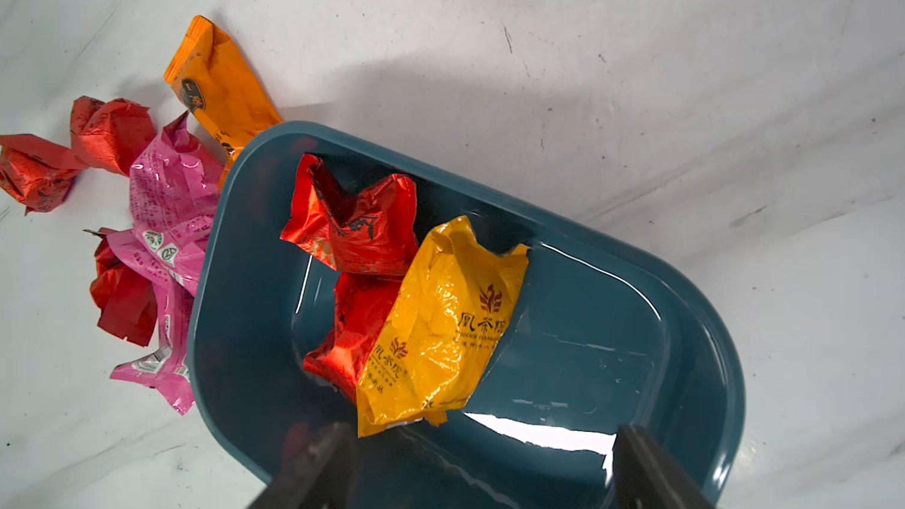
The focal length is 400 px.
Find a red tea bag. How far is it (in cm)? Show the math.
Position in the image: (110, 129)
Endpoints: (101, 168), (120, 99)
Size in pixels = √((120 - 101)² + (168 - 99)²) = 72 px
Actual size ≈ 4.7 cm
Depth = focal length × actual size / size in pixels = 400 × 4.7 / 72 = 26.1 cm
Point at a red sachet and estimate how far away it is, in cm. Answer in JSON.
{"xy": [356, 233], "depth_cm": 20.0}
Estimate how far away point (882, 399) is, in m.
0.17
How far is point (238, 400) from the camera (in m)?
0.22
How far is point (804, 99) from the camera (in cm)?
17.4
